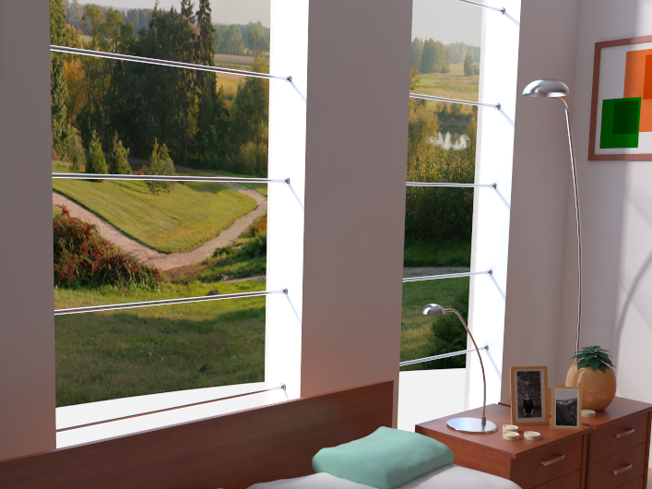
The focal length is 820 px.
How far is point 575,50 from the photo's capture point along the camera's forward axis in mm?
3822

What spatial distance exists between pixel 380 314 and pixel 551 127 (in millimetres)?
1313

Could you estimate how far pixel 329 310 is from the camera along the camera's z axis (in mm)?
2835

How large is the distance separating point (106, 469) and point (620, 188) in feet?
8.65

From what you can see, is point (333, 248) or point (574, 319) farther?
point (574, 319)

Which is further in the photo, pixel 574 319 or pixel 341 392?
pixel 574 319

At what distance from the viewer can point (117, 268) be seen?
454cm

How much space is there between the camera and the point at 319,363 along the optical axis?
9.25ft

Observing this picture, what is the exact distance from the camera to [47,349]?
2.11 meters

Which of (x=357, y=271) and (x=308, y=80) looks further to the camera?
(x=357, y=271)

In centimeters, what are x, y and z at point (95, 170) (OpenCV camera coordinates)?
(-126, -41, 442)

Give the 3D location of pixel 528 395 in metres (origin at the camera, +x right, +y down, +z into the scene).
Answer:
(0.67, 0.50, 2.72)

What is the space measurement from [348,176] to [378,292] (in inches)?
17.7

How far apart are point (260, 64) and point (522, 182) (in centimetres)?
200

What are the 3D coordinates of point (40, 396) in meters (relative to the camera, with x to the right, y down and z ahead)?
(-0.75, 0.40, 2.10)

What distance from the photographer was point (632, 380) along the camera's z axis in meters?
3.67

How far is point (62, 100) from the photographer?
4285mm

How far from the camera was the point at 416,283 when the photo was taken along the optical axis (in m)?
5.52

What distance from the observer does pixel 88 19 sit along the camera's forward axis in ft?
14.3

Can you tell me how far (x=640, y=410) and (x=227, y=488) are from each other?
1557mm

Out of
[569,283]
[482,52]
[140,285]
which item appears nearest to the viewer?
[482,52]

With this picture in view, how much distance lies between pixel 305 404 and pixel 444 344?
10.9 feet

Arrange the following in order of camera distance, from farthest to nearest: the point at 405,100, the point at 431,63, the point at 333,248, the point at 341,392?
the point at 431,63 > the point at 405,100 > the point at 333,248 > the point at 341,392
